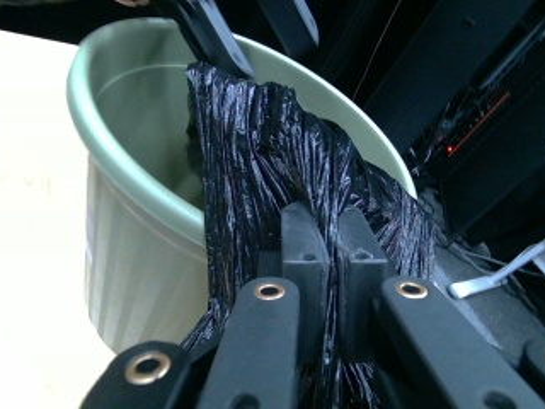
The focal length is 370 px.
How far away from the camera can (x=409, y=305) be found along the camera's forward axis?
0.064m

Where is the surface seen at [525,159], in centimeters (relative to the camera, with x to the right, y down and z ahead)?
(110.6, -19.7, 155.9)

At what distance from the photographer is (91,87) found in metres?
0.182

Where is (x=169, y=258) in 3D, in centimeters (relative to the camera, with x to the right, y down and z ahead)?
(-4.8, 2.5, 17.6)

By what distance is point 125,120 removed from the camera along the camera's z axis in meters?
0.252

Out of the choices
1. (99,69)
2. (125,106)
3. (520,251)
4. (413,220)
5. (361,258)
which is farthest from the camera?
(520,251)

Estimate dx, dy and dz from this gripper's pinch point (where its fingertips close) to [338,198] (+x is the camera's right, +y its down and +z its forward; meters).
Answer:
(0.006, -0.008, 0.001)

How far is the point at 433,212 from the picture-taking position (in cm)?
200.0

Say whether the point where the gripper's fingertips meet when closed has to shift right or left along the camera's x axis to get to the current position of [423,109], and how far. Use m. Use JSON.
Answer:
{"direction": "right", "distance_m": 0.620}

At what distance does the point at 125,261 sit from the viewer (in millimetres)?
196

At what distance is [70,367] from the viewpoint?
268 millimetres

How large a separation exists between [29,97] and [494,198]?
1.769 m

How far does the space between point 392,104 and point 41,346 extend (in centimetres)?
157.1

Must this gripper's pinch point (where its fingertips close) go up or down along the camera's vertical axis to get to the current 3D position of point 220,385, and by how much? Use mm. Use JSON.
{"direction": "down", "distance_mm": 17}

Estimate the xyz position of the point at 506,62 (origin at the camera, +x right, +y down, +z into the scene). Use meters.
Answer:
(1.146, -0.696, 1.747)

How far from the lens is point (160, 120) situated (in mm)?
279

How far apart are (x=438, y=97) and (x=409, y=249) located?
61.12 inches

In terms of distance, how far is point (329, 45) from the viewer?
1452 mm

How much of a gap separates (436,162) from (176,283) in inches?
83.37

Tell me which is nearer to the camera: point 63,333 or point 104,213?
point 104,213

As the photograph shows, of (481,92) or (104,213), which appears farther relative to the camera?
(481,92)

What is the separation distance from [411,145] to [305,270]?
5.601 ft

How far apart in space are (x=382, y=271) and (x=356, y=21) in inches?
59.53

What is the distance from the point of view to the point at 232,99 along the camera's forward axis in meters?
0.145

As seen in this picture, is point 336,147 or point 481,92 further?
point 481,92

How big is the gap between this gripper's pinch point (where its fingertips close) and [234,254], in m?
0.027

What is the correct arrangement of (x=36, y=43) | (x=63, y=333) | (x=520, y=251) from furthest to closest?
1. (x=520, y=251)
2. (x=36, y=43)
3. (x=63, y=333)
